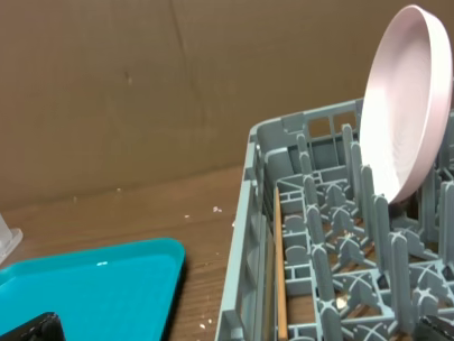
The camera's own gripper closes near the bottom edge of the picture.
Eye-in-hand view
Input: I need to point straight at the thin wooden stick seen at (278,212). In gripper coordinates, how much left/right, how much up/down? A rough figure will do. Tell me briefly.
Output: It's 5 cm right and 12 cm down.
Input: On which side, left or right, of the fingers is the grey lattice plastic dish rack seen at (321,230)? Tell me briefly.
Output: That's right.
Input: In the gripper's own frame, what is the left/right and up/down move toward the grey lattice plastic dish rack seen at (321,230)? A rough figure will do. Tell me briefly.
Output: Go 8 cm right and 11 cm down.
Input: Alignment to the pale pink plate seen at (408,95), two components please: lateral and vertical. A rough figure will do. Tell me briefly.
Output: 17 cm right and 2 cm up, roughly.
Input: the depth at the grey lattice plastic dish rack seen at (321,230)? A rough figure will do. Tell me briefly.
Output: 36 cm.
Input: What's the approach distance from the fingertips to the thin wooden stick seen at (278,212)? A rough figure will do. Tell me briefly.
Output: Approx. 32 cm.
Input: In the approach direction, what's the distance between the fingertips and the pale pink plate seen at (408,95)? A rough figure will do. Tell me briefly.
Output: Close to 29 cm.
